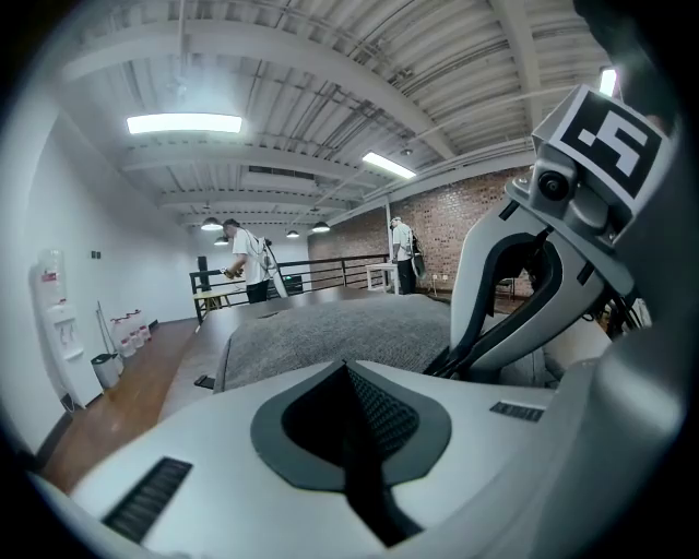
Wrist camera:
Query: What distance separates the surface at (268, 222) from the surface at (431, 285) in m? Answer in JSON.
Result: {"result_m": 5.58}
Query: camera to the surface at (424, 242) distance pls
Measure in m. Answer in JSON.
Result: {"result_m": 3.84}
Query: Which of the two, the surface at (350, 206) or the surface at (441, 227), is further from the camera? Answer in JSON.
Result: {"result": "surface at (350, 206)"}
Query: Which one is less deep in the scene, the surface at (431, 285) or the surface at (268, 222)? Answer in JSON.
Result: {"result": "surface at (431, 285)"}
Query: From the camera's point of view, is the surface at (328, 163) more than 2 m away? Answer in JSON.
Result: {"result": true}
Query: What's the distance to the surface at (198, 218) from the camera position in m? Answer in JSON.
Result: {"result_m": 4.17}
